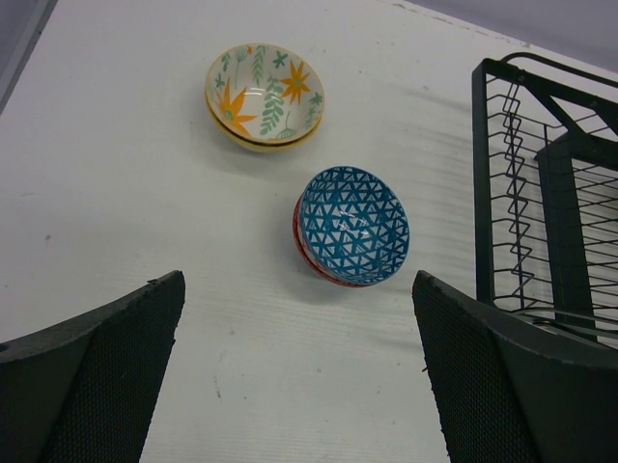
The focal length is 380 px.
Which is closest to the camera between the blue bowl near (352, 227) and the spot at (519, 179)? Answer in JSON.

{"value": "blue bowl near (352, 227)"}

From where the camera sits, does the spot at (13, 312) lie nearer than the spot at (498, 129)? Answer in JSON.

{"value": true}

How far away does the spot at (50, 106) sit from the point where this was shot (cm)? Answer in JSON.

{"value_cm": 38.5}

How far back from the lens is the spot at (87, 264) (cm)? Answer in JSON.

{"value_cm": 34.7}

Compute the depth of the spot at (385, 216) in camera coordinates. I need it in cm. Answer in JSON.

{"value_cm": 39.2}

Please tell me the depth of the spot at (370, 337) as seen from the camera. I need it in cm. Answer in JSON.

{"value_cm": 39.4}

Any idea how far the blue bowl near (352, 227) is from the spot at (385, 216) (cm)? Answer in JSON.

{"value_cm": 3.7}

